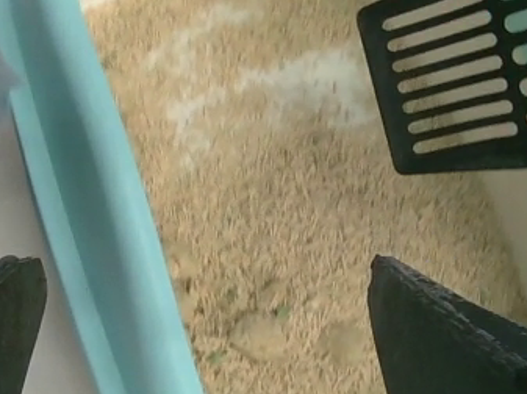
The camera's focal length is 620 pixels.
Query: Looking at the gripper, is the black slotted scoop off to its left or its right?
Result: right
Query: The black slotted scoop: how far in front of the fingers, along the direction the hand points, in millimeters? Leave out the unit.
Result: 154
